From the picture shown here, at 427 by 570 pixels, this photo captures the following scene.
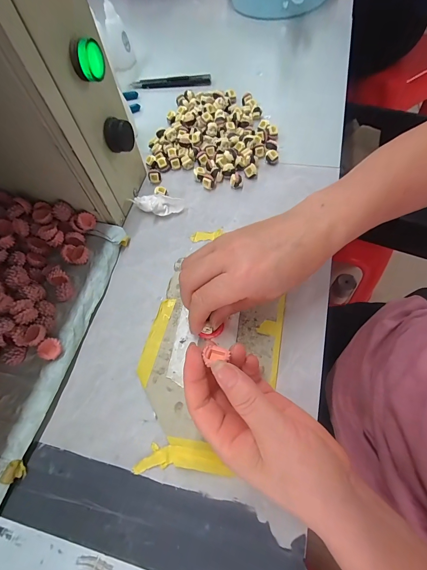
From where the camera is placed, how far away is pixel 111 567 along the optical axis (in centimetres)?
18.5

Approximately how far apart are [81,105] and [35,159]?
69mm

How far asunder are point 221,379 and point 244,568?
0.134m

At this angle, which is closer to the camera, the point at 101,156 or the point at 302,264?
the point at 302,264

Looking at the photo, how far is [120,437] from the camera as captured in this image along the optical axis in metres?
0.232

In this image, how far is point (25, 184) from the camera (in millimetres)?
318

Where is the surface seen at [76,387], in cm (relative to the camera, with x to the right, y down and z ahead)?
(-13.1, 9.9, 26.0)

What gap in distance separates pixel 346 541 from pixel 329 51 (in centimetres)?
66.2

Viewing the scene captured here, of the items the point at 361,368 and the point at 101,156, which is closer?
the point at 101,156

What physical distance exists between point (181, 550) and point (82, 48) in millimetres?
396

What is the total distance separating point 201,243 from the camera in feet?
1.086

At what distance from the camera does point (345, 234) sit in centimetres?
22.6

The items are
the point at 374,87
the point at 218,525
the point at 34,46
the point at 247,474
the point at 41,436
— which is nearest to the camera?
the point at 247,474

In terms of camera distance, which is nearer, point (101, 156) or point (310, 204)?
point (310, 204)

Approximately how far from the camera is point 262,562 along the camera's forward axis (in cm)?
17.9

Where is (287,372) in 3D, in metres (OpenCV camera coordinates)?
(0.067, 0.080, 0.247)

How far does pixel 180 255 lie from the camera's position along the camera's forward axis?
1.067ft

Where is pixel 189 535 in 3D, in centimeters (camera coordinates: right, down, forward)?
(-1.8, 18.7, 19.2)

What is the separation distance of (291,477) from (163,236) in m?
0.275

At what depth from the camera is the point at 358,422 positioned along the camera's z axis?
0.325m

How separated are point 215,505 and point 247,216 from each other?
0.290 m

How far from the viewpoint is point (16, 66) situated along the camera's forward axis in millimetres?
211

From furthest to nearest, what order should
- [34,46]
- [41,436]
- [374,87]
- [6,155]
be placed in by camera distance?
[374,87] → [6,155] → [41,436] → [34,46]
